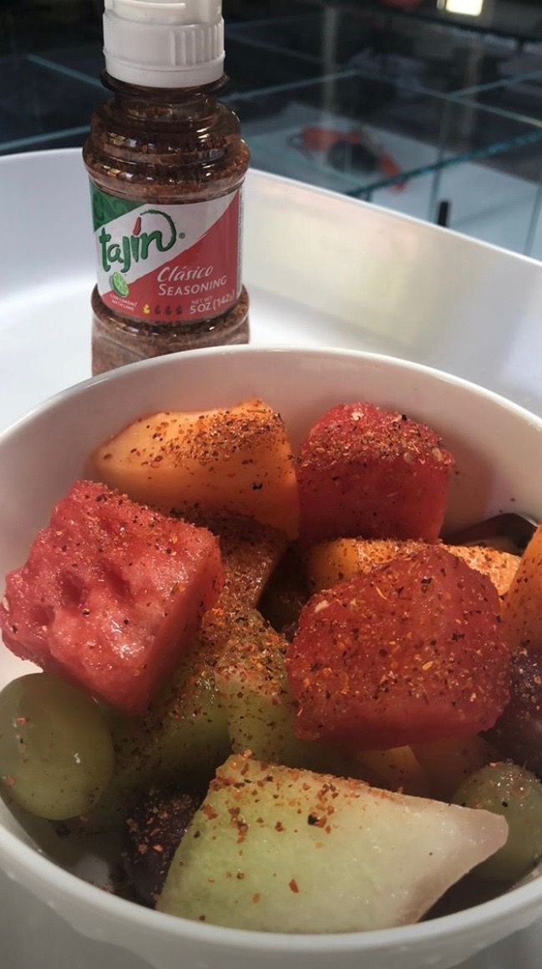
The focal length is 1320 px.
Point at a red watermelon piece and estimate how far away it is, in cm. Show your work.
Position in the image: (401, 656)
Endpoints: (292, 697), (498, 618)
Span in pixels = √((498 − 292)² + (697 − 618)²) = 221 px
Actual span ≈ 3.4 cm
Distance from the camera = focal length × actual span ÷ span in pixels = 1320 × 3.4 ÷ 221 = 20.3 cm
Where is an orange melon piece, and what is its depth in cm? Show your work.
Position in the image: (385, 551)
Endpoints: (306, 560), (519, 562)
Span in pixels = √((519 − 306)² + (562 − 560)²) = 213 px
Actual span ≈ 3.8 cm
Distance from the camera = focal length × actual span ÷ span in pixels = 1320 × 3.8 ÷ 213 = 23.5 cm
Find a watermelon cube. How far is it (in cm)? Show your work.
Position in the image: (372, 476)
Endpoints: (298, 473), (447, 481)
Span in pixels = √((447 − 298)² + (481 − 473)²) = 149 px
Actual span ≈ 2.8 cm
Distance from the camera = focal length × actual span ÷ span in pixels = 1320 × 2.8 ÷ 149 = 24.8 cm
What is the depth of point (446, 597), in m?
0.207
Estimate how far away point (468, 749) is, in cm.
20.9
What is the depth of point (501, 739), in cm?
21.0
